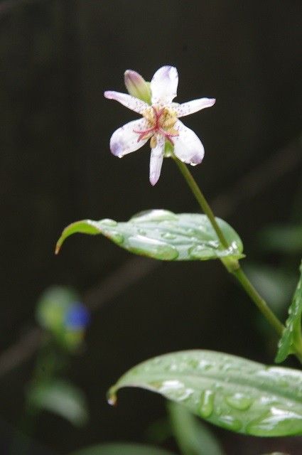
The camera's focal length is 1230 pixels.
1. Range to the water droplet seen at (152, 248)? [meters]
0.305 meters, roughly.
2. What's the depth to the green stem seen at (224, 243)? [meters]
About 0.312 meters from the camera.
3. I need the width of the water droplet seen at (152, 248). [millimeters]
Looks like 5 millimeters.
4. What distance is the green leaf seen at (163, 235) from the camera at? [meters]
About 0.318 meters.
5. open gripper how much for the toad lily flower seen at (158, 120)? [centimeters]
roughly 2.7 centimeters
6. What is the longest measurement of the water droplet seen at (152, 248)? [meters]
It comes to about 0.013 meters.
